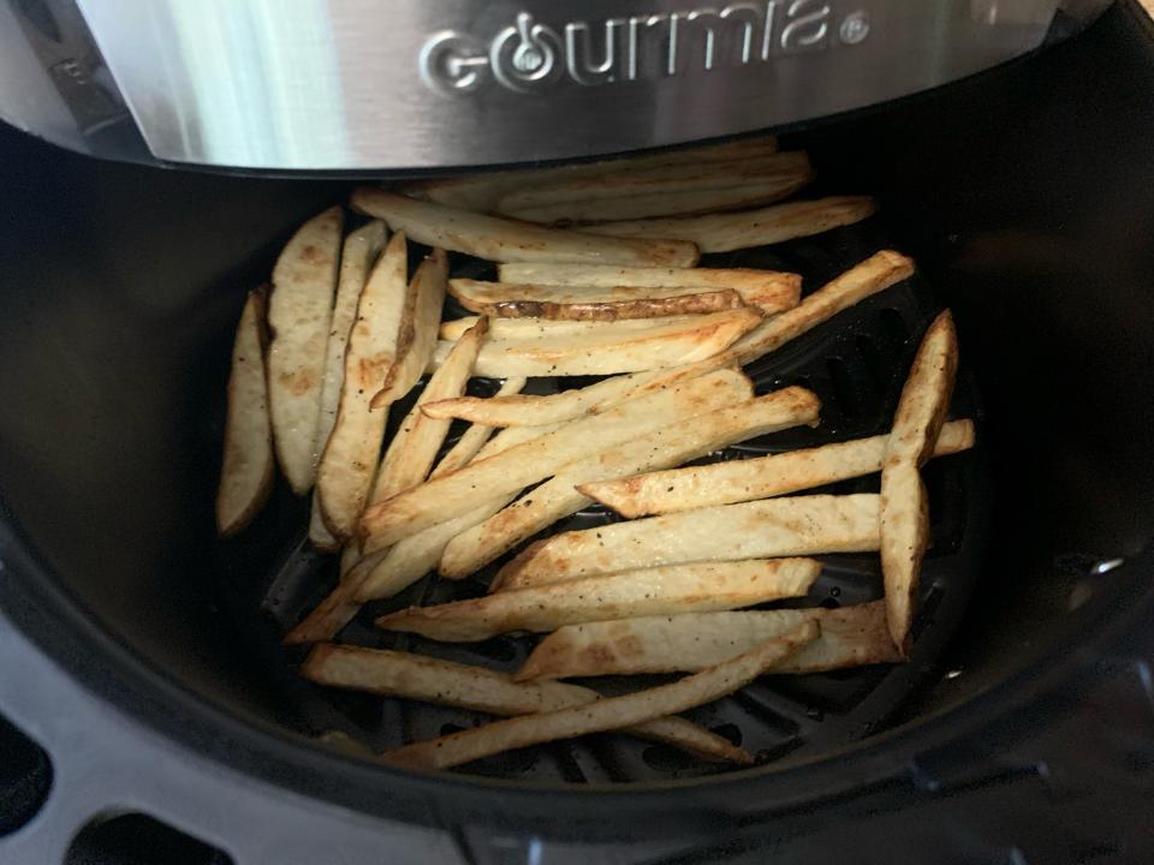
Operator: What's the overall length of the pale uncooked-looking fry @ <485, 691>?
Robot: 0.100 metres.
Operator: Before the grasp: does the pale uncooked-looking fry @ <485, 691> fit within a 0.02 metres grip aperture?
Robot: Yes.
